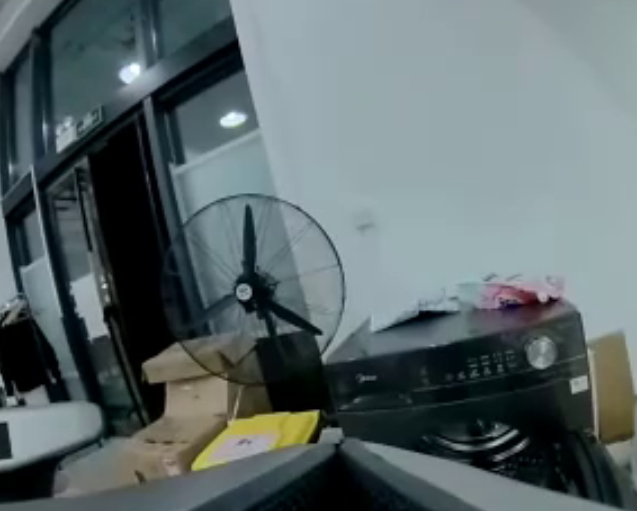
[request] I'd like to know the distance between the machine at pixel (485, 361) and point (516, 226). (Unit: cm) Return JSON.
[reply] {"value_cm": 83.8}
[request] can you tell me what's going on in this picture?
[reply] it's a tilted view of a room with a big black fan, a dark front-loading washer with some plastic packaging on top, cardboard boxes and a glass doorway on the left.
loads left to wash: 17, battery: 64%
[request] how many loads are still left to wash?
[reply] there are 17 loads left to wash.
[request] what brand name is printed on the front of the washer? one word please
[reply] midea
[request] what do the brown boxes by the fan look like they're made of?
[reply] they look like they're made of cardboard.
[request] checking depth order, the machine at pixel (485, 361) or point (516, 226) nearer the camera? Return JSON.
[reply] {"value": "machine at pixel (485, 361)"}
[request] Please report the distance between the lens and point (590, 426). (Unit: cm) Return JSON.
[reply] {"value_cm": 54.8}
